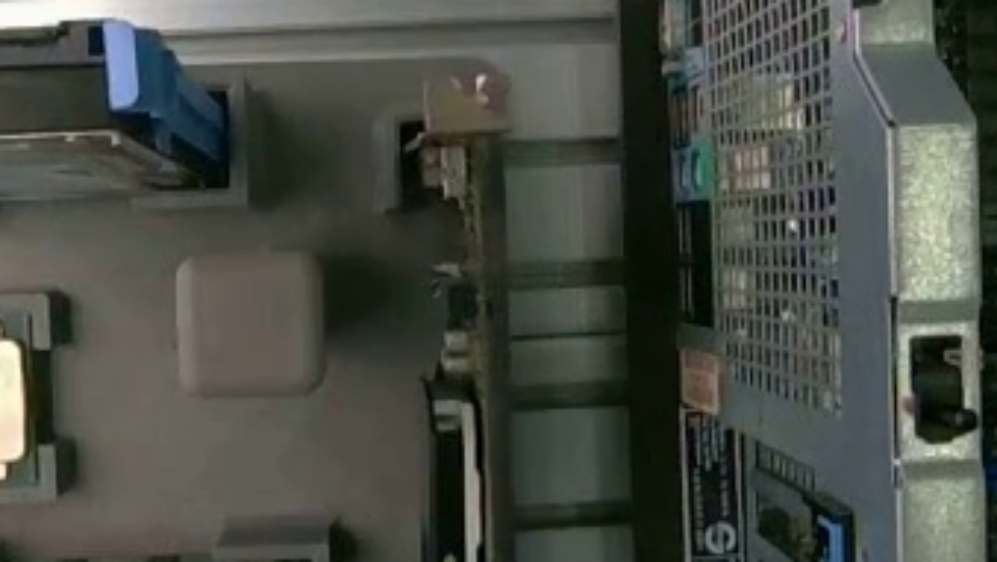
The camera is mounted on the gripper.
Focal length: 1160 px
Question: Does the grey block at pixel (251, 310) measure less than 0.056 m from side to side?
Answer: Yes

